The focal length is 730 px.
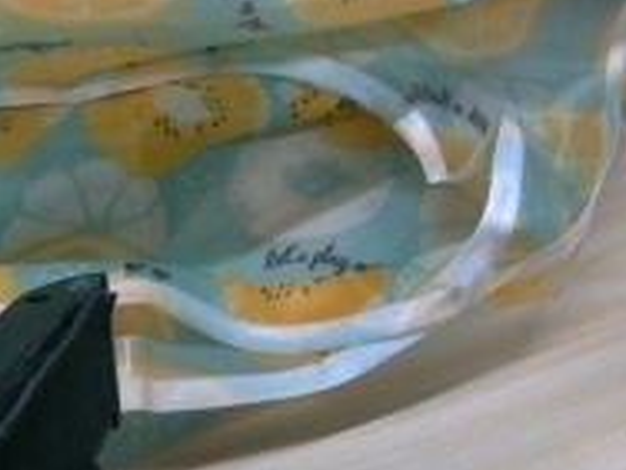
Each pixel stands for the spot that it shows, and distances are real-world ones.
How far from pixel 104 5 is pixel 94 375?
8.2 cm

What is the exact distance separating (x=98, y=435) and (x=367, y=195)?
0.13 meters

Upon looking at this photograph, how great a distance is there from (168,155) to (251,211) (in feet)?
0.10

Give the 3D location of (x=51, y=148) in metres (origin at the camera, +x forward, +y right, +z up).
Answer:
(0.166, -0.059, 0.020)

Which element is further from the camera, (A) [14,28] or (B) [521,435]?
(B) [521,435]

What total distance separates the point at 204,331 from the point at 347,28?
3.11 inches

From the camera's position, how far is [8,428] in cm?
6.8

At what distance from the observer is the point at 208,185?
7.64 inches

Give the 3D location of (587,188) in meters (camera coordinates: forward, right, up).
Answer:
(0.186, 0.071, 0.012)

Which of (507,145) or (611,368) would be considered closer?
(507,145)

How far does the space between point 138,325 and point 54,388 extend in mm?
76

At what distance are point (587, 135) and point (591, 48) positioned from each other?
2.7 centimetres

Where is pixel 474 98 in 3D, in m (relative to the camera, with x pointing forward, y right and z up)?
(0.194, 0.043, 0.036)

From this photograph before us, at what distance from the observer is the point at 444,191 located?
19.6 centimetres

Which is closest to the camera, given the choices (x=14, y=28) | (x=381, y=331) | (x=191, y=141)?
(x=14, y=28)

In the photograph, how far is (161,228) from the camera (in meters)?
0.19

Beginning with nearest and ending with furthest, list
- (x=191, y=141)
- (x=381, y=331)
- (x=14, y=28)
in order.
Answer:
(x=14, y=28) → (x=381, y=331) → (x=191, y=141)

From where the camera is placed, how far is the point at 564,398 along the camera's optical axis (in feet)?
0.59

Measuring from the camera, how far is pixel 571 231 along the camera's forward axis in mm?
168

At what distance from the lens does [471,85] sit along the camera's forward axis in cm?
19.4

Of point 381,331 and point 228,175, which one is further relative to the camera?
point 228,175

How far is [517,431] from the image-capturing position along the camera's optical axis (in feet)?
0.57

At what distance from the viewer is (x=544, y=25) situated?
199 mm
